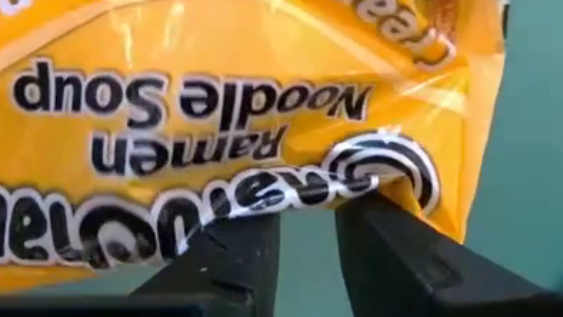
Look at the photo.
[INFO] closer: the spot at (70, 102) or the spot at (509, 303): spot at (509, 303)
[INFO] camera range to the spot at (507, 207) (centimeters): 15.9
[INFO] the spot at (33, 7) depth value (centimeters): 7.6
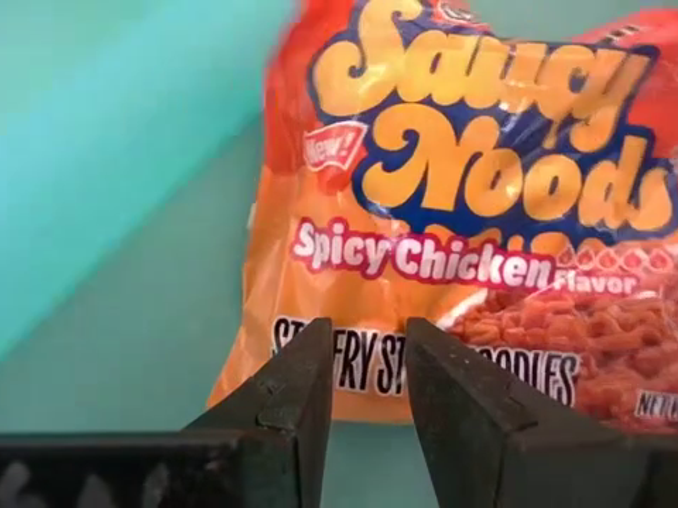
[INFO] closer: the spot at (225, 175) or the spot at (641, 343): spot at (641, 343)
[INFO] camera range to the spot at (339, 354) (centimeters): 9.8
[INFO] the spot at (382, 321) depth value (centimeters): 9.7
